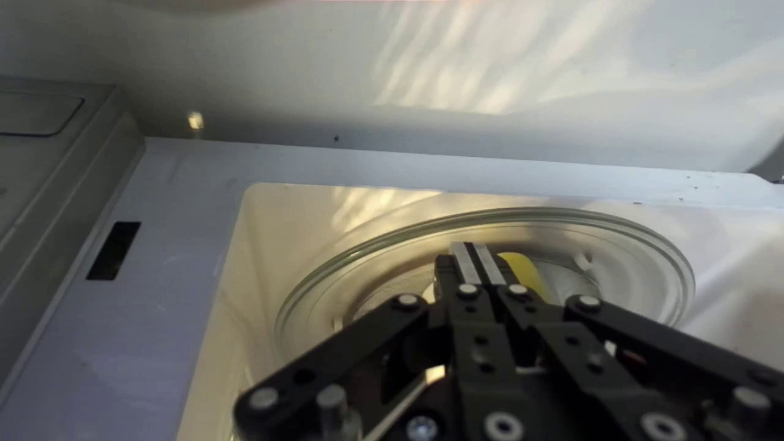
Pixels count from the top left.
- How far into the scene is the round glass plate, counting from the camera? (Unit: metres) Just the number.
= 0.239
